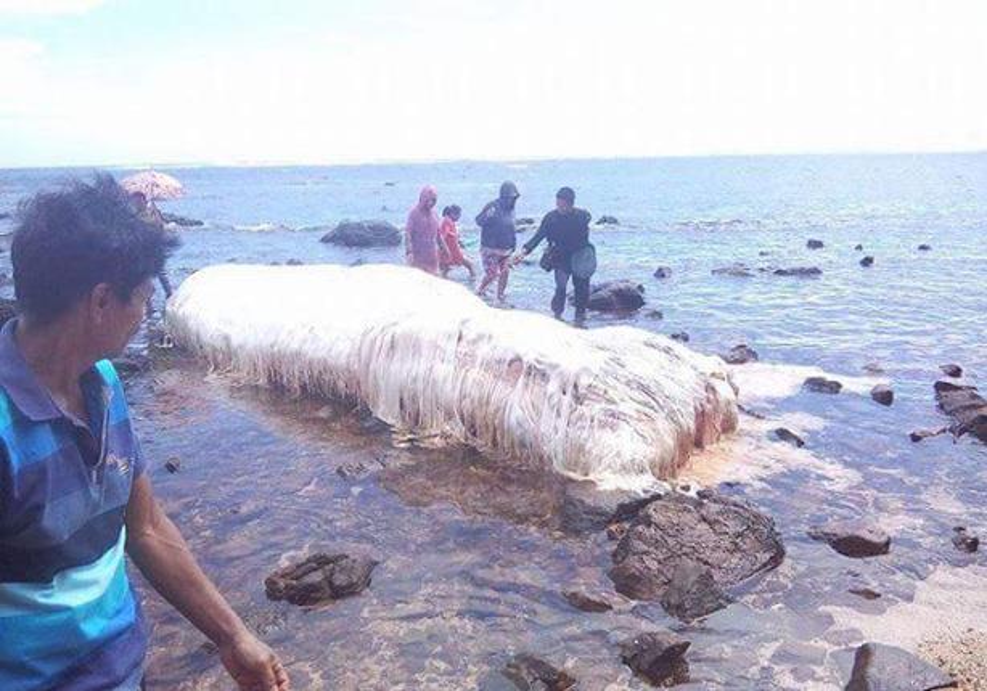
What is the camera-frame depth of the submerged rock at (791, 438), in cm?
818.0
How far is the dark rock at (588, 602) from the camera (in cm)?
510.5
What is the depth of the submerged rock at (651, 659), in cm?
442.6
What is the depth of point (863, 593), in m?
5.260
